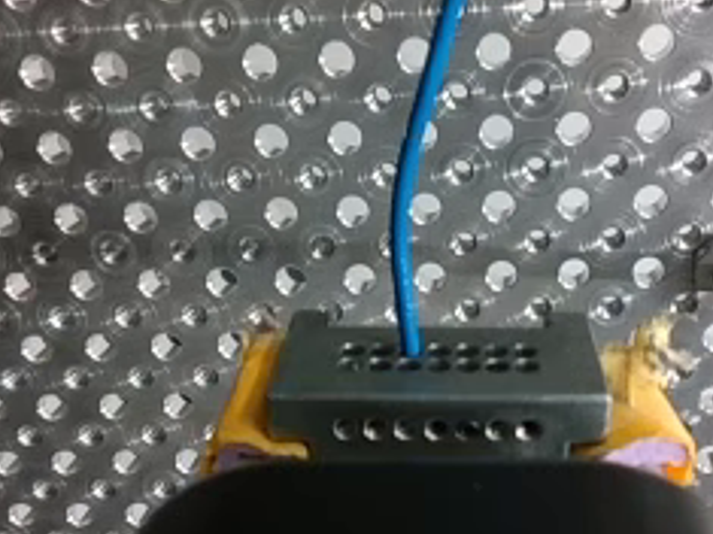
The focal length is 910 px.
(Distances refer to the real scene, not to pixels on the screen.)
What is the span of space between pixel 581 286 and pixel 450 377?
0.139m

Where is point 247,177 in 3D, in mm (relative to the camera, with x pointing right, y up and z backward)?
(-30, 25, -258)

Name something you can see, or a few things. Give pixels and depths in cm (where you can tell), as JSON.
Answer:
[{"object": "blue cable", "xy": [417, 122]}, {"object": "grey connector", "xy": [432, 380], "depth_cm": 12.2}]

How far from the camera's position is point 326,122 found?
0.248m

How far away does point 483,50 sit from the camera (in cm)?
23.4

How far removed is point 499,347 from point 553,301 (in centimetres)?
13.1

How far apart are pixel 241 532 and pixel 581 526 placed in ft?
0.099

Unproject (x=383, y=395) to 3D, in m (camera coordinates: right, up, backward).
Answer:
(0.004, -0.017, -0.120)

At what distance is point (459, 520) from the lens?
81 mm

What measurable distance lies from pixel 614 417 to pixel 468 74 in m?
0.131

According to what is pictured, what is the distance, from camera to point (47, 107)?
0.261 meters

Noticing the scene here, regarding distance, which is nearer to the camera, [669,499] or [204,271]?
[669,499]

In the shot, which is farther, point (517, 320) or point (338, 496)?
point (517, 320)

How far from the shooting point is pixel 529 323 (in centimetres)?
25.7

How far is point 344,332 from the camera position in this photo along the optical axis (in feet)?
0.444

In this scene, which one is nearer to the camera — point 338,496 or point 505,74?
point 338,496

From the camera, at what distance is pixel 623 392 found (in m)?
0.130

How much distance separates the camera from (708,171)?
234 mm
